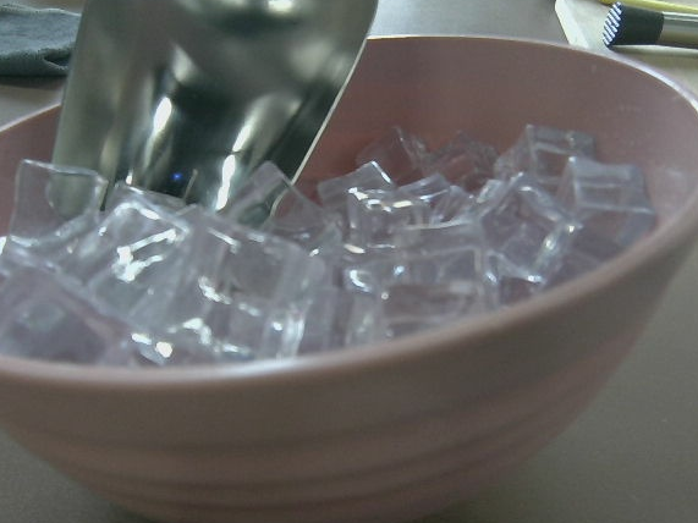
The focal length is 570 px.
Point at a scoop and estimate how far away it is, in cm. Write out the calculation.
Location: (207, 76)
Edges: (77, 40), (335, 100)
Apparent span = √((335 − 77)² + (100 − 40)²) = 265 px
Actual span ≈ 8.2 cm
Distance = focal length × actual span / apparent span = 570 × 8.2 / 265 = 17.6 cm
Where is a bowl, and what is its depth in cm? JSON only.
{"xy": [351, 441], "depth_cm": 9.2}
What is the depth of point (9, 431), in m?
0.110
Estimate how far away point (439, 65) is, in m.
0.201
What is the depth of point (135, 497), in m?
0.110
